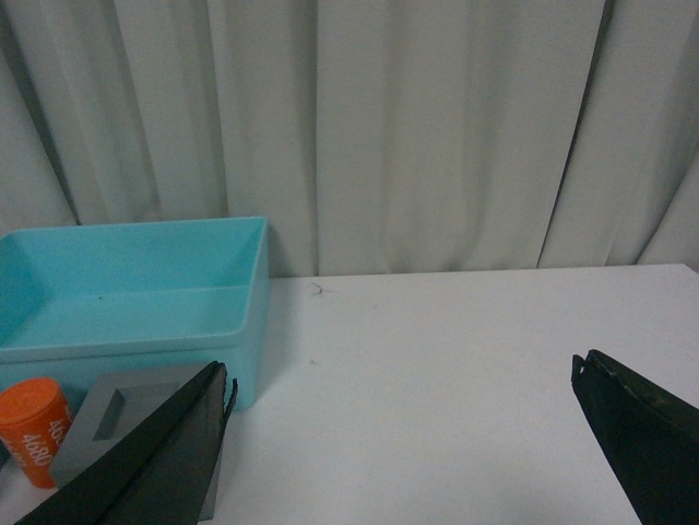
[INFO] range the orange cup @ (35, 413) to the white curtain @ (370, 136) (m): 0.411
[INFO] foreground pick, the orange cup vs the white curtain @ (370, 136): orange cup
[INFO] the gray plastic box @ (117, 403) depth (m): 0.339
